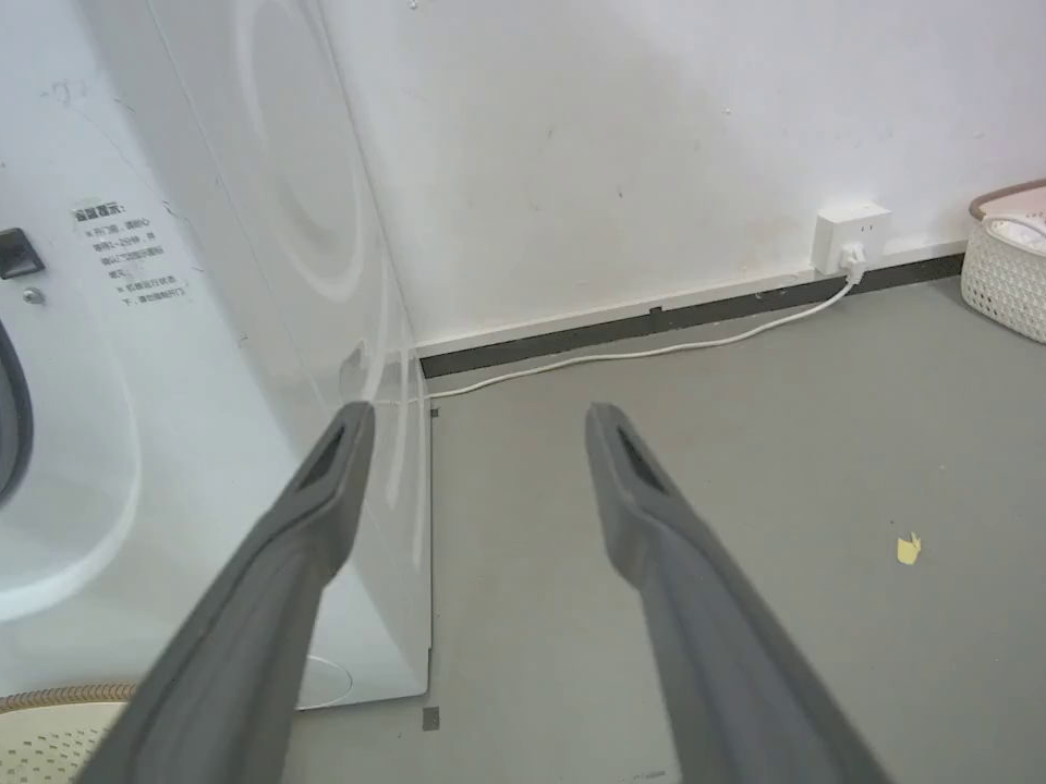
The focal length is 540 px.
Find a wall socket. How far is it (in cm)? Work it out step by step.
Position in the image: (852, 224)
Endpoints: (815, 239), (887, 239)
Size in the image = 887 − 815 = 72 px
Real size ≈ 10.8 cm
Distance from the camera = focal length × real size / size in the image = 540 × 10.8 / 72 = 81.0 cm
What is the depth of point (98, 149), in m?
0.209
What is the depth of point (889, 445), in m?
0.639
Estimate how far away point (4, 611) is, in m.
0.394
